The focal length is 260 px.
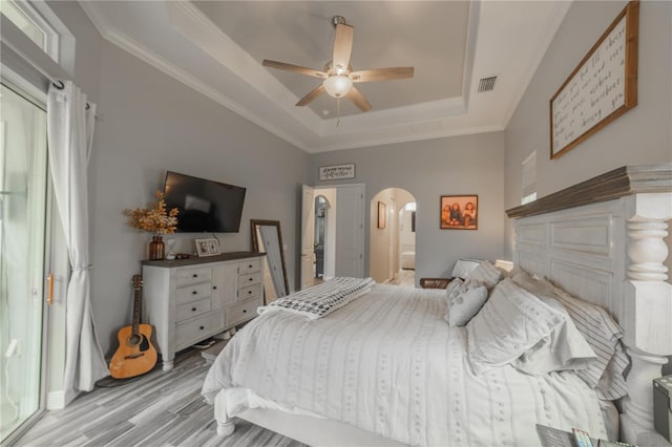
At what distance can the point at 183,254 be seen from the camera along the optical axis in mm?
2814

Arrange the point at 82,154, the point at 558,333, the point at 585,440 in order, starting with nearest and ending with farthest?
the point at 585,440
the point at 558,333
the point at 82,154

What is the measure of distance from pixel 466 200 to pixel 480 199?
0.20 m

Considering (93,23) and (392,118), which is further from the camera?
(392,118)

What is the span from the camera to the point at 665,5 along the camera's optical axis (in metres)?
1.03

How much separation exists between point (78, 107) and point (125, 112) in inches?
24.0

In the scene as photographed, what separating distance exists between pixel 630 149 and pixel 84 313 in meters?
3.44

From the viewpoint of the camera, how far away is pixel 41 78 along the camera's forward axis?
1.63m

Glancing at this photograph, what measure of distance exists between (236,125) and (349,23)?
2003 mm

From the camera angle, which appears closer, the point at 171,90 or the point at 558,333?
the point at 558,333

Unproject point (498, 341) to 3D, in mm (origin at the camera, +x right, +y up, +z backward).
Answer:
(710, -517, -1142)

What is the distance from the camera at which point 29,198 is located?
1.75 m

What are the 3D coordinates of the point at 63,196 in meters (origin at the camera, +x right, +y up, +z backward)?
(-1.87, 0.18, -1.79)

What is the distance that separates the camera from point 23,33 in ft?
4.81

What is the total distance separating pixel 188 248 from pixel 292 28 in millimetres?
2563

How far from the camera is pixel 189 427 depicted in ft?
5.58

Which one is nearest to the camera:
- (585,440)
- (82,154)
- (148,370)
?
(585,440)

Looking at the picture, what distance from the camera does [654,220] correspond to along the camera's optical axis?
904 mm

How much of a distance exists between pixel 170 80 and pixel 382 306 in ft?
10.3

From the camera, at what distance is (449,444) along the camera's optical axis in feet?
3.55

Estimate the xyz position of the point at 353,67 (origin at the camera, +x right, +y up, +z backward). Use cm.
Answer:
(21, 185, -310)

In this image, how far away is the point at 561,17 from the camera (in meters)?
1.94
